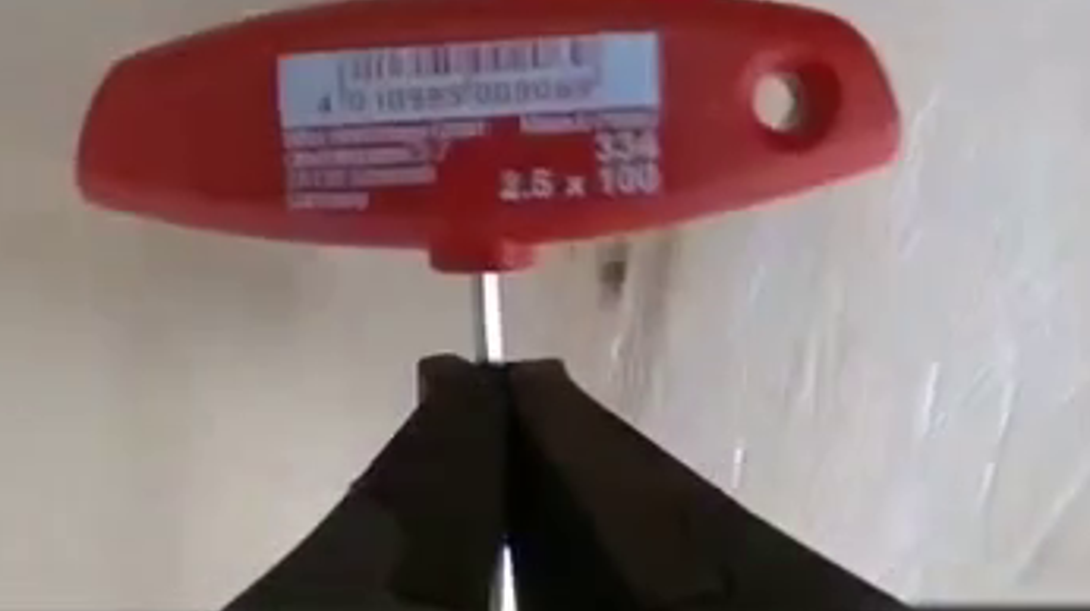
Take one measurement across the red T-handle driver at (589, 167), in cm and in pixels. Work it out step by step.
Actual span ≈ 7.9 cm
Edges: (87, 192), (892, 152)
Span in pixels = √((892 - 87)² + (192 - 152)²) = 806 px
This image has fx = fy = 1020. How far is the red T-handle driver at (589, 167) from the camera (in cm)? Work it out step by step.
Distance = focal length · actual span / span in pixels = 1020 · 7.9 / 806 = 10.0 cm
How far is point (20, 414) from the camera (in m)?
0.129
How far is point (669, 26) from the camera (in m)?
0.093
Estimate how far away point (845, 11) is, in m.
0.121
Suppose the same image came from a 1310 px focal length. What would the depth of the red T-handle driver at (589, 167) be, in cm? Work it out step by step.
Distance = focal length · actual span / span in pixels = 1310 · 7.9 / 806 = 12.8 cm
